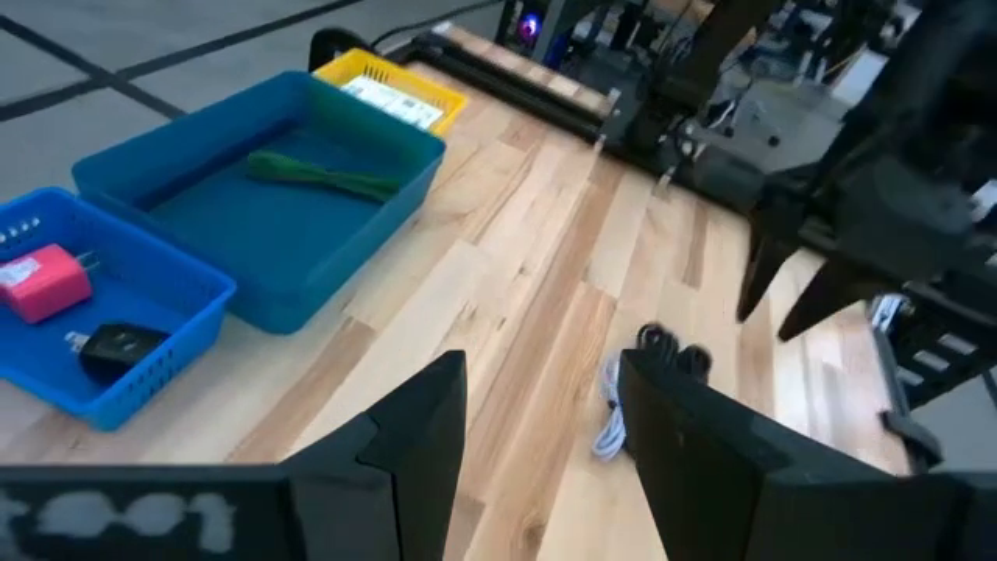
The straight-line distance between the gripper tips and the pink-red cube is 364 mm.
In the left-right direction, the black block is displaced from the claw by 243 mm left.
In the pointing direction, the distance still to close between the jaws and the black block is 175 mm.
